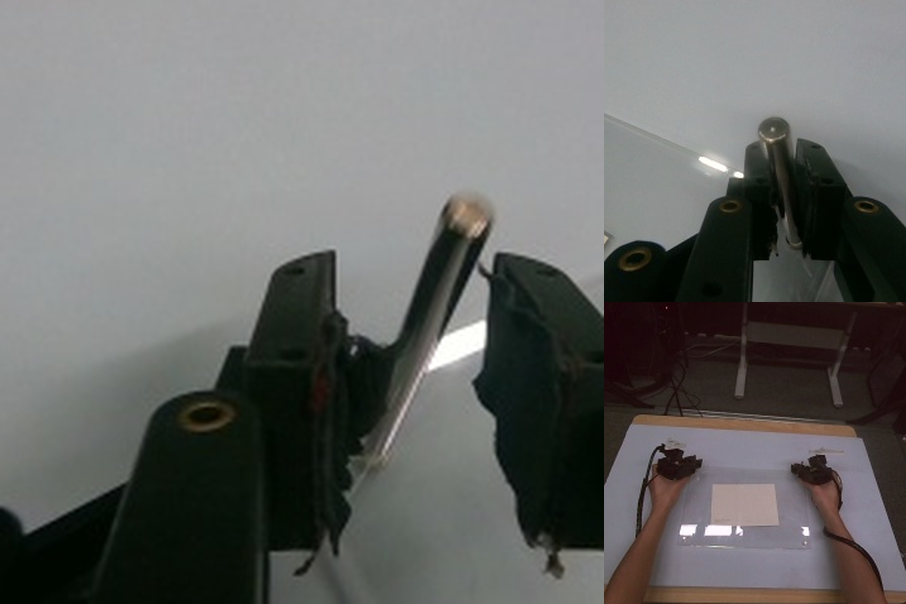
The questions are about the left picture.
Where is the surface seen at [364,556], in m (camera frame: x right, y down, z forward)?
(0.012, 0.047, 0.124)

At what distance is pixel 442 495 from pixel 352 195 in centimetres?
8.2

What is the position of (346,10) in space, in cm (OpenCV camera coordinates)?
(1.6, -10.1, 22.9)

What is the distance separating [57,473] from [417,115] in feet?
0.46

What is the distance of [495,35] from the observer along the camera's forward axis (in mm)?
232

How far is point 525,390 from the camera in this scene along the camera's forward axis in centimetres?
8.1

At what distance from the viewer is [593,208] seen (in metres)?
0.18

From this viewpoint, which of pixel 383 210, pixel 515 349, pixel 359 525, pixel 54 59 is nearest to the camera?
pixel 515 349

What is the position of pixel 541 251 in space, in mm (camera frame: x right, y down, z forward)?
(63, -13, 173)

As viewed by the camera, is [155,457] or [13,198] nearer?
[155,457]

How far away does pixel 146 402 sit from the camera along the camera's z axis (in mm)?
138

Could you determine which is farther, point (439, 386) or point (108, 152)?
point (108, 152)

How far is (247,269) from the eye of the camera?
0.525ft

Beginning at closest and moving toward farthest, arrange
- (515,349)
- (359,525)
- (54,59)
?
1. (515,349)
2. (359,525)
3. (54,59)

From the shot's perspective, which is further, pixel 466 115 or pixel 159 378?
pixel 466 115

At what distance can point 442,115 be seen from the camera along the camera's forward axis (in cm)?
20.2

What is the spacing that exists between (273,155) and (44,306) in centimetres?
7.2

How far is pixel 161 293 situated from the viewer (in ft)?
0.51

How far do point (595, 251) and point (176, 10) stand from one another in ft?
0.49

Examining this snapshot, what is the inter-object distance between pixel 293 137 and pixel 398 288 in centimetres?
5.7

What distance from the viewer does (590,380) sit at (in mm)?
71

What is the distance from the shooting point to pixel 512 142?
0.20 meters

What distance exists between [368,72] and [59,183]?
101 millimetres
